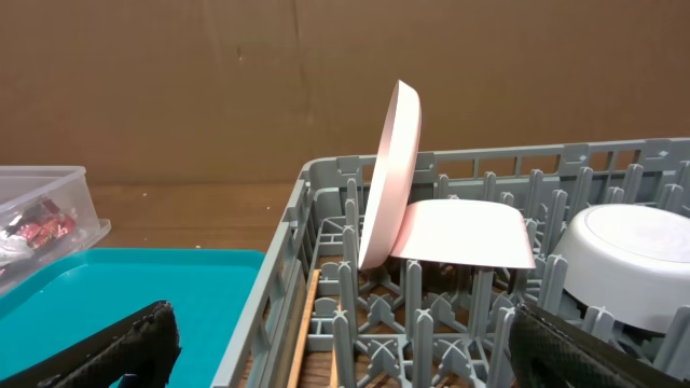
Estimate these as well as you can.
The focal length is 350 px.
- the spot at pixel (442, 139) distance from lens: 58 cm.
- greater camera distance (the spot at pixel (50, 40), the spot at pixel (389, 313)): The spot at pixel (50, 40).
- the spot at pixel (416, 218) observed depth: 28 cm.
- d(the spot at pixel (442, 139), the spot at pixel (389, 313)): 36 cm.
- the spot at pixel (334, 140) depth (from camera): 61 cm.
